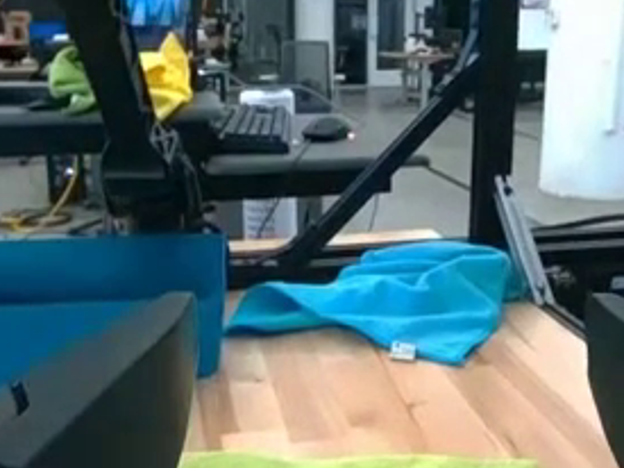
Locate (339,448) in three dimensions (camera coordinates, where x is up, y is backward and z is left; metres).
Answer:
(-0.142, -0.497, -0.018)

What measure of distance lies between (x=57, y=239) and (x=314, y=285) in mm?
264

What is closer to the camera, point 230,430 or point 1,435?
point 1,435

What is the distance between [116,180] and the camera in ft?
2.291

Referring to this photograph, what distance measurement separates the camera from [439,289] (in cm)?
70.3

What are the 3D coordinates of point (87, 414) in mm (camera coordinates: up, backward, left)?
(-17, -71, 21)

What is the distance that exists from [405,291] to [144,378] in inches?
24.62

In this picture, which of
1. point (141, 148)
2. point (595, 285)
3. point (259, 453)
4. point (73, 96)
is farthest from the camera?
point (73, 96)

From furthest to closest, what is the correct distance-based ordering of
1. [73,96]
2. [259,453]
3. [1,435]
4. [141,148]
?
[73,96] → [141,148] → [259,453] → [1,435]

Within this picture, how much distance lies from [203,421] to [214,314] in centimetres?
9.5

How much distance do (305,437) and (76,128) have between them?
64.0cm

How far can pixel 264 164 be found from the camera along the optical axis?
99.2cm

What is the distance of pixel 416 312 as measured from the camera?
693mm

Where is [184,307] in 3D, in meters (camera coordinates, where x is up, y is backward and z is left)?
(-0.010, -0.102, 0.017)

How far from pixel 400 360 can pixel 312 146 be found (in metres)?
0.527

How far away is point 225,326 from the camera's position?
0.666 metres

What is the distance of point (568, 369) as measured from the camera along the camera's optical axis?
1.995 ft

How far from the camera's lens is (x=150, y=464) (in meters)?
0.088

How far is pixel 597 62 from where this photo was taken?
3851 mm

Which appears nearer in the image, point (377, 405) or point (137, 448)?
point (137, 448)

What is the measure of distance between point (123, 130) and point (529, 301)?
432mm

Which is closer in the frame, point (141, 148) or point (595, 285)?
point (141, 148)

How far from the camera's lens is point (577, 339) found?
664 millimetres
